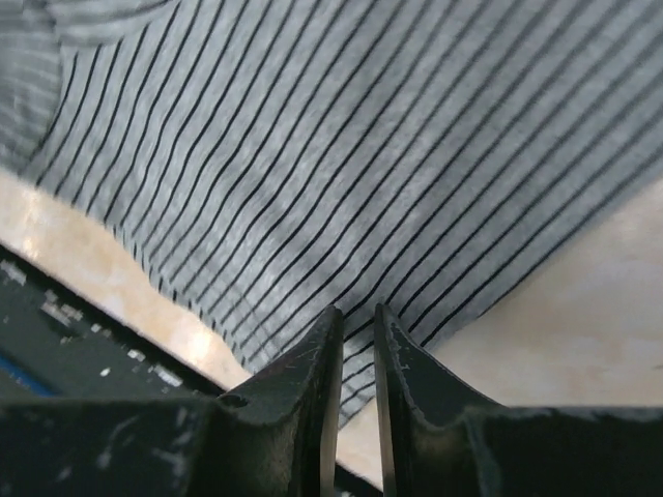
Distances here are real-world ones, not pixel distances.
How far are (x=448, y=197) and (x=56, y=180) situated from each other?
0.522 feet

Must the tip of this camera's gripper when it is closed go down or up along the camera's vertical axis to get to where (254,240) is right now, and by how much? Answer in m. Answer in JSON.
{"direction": "up", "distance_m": 0.024}

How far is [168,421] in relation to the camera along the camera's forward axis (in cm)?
3.4

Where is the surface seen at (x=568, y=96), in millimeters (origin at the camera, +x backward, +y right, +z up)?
(-107, 59, 38)

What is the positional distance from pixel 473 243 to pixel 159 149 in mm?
114

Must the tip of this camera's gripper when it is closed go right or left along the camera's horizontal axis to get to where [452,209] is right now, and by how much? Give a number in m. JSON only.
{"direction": "right", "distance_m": 0.026}

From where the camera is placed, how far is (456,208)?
12.9 cm

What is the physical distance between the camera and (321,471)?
0.267 ft

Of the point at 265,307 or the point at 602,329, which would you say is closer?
the point at 602,329

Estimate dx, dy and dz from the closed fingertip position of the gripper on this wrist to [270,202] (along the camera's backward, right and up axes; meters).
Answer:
(-0.004, -0.029, 0.037)

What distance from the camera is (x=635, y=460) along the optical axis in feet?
0.096

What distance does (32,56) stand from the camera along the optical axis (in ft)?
0.570

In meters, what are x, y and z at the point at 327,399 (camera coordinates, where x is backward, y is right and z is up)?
(-0.093, -0.001, -0.031)

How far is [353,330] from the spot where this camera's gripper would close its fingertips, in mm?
11

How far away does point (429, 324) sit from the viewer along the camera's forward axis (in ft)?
0.472

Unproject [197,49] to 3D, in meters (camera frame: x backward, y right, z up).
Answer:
(-0.145, -0.042, 0.063)

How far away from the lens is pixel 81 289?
0.212 m

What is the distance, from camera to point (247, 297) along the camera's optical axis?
0.557 feet

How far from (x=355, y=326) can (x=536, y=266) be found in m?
0.063

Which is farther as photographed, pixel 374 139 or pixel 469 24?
pixel 374 139

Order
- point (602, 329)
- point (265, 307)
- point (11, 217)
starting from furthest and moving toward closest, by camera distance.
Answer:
point (11, 217), point (265, 307), point (602, 329)

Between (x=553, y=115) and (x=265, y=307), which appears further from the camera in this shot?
(x=265, y=307)

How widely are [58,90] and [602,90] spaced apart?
18.4 cm

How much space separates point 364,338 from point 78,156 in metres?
0.131

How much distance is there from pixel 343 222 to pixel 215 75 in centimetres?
6.2

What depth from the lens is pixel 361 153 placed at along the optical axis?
0.134 metres

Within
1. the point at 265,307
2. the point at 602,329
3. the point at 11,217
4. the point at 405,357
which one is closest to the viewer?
the point at 405,357
